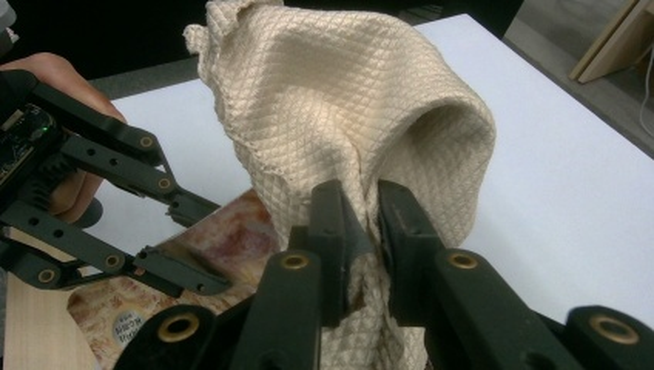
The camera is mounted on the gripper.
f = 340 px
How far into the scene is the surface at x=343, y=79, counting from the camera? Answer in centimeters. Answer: 10.6cm
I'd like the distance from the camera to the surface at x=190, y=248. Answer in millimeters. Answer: 153mm
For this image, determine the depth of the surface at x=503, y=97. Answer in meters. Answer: 0.372m
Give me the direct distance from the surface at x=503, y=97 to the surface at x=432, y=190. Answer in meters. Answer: 0.333m
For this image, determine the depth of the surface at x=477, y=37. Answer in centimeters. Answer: 43.5cm
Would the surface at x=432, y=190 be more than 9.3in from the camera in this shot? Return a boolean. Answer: False
